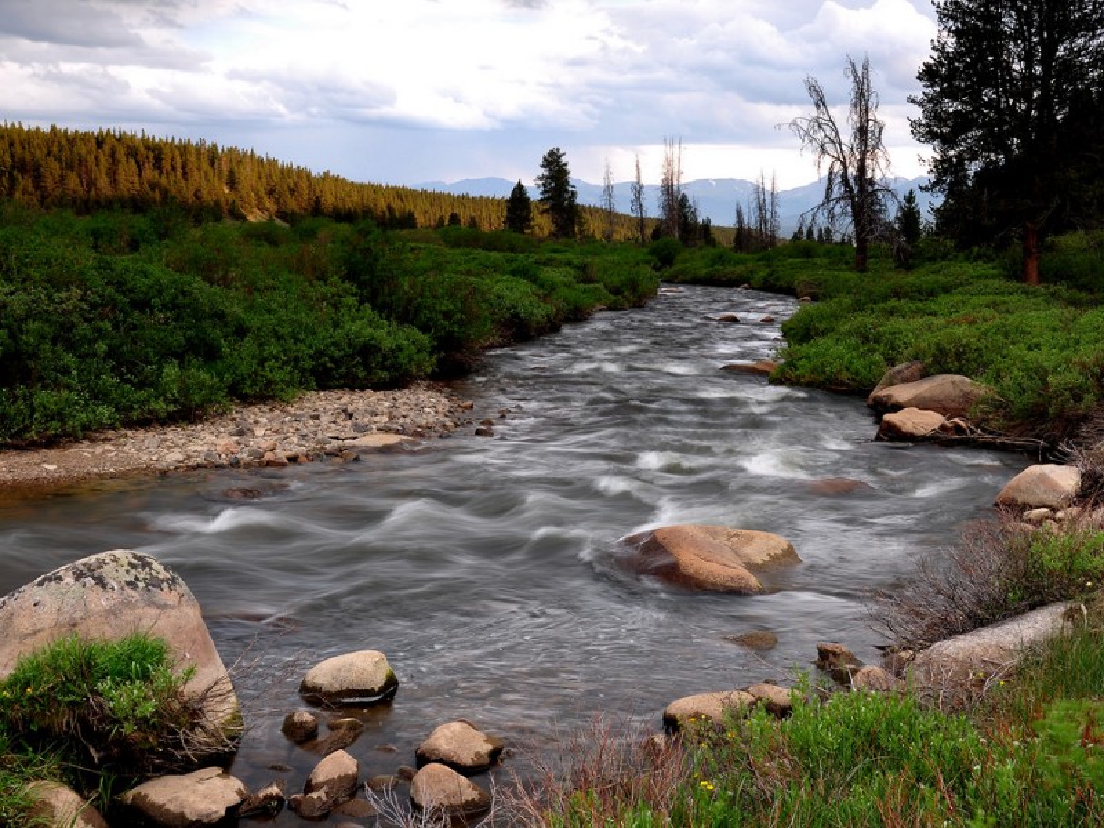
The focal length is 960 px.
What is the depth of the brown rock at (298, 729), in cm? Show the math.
Edges: (281, 727), (319, 727)
Real size ≈ 22.3 cm
Size in the image = 319 − 281 = 38 px
Distance from the camera = focal length × real size / size in the image = 960 × 22.3 / 38 = 563.4 cm
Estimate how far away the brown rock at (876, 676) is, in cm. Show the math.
Edges: (851, 679), (897, 681)
Real size ≈ 26.7 cm
Size in the image = √((897 − 851)² + (681 − 679)²) = 46 px
Distance from the camera = focal length × real size / size in the image = 960 × 26.7 / 46 = 557.2 cm
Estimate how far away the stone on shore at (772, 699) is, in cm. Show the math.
Edges: (745, 690), (793, 704)
Real size ≈ 28.8 cm
Size in the image = √((793 − 745)² + (704 − 690)²) = 50 px
Distance from the camera = focal length × real size / size in the image = 960 × 28.8 / 50 = 553.0 cm
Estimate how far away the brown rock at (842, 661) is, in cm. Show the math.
Edges: (816, 645), (855, 674)
Real size ≈ 33.1 cm
Size in the image = √((855 − 816)² + (674 − 645)²) = 49 px
Distance from the camera = focal length × real size / size in the image = 960 × 33.1 / 49 = 648.5 cm
